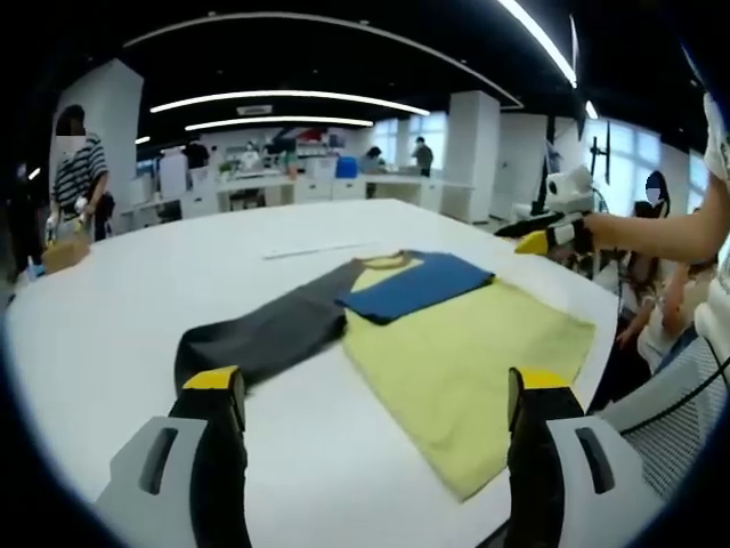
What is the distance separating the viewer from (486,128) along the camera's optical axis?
144.07 inches

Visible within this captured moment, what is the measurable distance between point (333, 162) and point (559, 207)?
2506 mm

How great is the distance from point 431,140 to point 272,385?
577.5 centimetres

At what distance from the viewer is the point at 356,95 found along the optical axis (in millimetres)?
4243

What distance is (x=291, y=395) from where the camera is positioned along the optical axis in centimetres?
20.3

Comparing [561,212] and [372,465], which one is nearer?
[372,465]

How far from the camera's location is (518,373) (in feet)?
0.294

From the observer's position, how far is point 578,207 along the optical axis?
0.255m

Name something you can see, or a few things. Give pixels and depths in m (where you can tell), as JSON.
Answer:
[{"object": "white table", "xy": [103, 343]}, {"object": "garment", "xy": [445, 331], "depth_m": 0.308}, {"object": "grey sleeve", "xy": [262, 335], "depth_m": 0.271}]

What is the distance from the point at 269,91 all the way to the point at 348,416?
5.208 m

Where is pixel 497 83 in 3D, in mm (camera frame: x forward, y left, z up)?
(2922, -2165, 3245)

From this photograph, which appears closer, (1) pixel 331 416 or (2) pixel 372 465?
(2) pixel 372 465

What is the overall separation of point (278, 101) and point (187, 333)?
6330 millimetres

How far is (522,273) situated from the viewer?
0.501 m

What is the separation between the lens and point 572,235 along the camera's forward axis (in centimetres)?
24.7

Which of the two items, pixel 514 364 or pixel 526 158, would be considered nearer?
pixel 514 364

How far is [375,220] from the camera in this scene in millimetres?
828

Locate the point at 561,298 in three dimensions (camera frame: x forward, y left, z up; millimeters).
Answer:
(396, -393, -64)
